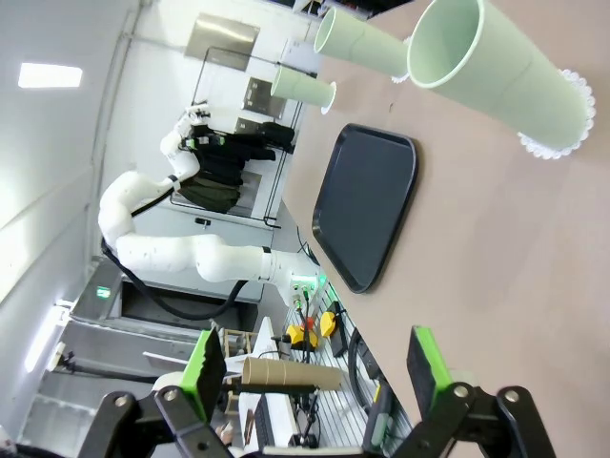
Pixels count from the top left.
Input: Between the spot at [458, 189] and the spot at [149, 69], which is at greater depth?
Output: the spot at [149, 69]
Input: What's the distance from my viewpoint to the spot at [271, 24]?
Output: about 3.70 m
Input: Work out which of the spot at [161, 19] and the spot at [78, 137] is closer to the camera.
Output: the spot at [78, 137]
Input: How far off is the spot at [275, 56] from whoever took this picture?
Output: about 3.87 m
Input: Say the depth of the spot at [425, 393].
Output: about 0.11 m
